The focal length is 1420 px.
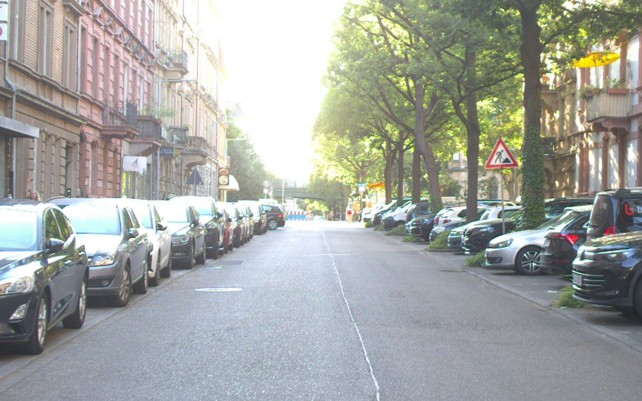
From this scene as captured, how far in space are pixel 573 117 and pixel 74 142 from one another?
32.6 metres

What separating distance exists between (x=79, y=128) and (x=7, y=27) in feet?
37.3

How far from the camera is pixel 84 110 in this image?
45821mm

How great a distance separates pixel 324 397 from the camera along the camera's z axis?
10730 millimetres

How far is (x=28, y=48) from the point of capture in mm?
38640

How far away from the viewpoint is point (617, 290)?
1759cm

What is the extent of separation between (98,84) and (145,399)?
40.0 meters

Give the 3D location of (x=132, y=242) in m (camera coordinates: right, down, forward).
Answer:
(-2.63, 0.59, 19.78)

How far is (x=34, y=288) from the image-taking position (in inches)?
538

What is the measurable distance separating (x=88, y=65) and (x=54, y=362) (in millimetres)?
35023

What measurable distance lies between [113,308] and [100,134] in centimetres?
3155

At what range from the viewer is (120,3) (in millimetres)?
55000

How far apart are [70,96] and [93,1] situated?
506cm

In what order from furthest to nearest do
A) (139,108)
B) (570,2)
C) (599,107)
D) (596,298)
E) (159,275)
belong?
(139,108)
(599,107)
(570,2)
(159,275)
(596,298)

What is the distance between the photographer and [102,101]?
1990 inches

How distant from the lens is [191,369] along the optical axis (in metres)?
12.5

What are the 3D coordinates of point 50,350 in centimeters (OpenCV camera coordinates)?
(-258, 142, 1356)

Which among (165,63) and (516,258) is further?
(165,63)

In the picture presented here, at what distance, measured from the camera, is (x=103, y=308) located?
62.5 feet

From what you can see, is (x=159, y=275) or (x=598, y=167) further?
(x=598, y=167)

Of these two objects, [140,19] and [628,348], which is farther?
[140,19]

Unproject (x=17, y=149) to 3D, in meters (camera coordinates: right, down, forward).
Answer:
(-7.73, -1.30, 36.28)

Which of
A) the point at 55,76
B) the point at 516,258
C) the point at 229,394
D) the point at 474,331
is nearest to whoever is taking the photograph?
the point at 229,394
